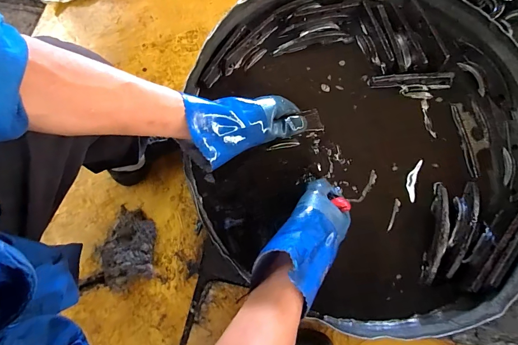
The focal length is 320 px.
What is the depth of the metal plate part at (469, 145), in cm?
53.9
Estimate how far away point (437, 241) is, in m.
0.475
